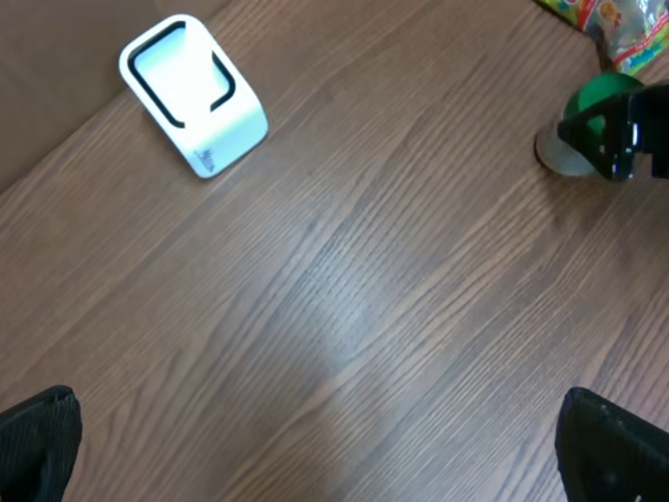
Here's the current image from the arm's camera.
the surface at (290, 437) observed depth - 41.2 centimetres
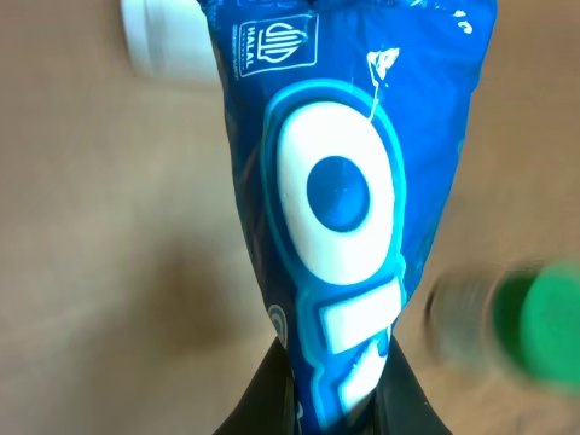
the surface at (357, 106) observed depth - 6.1 centimetres
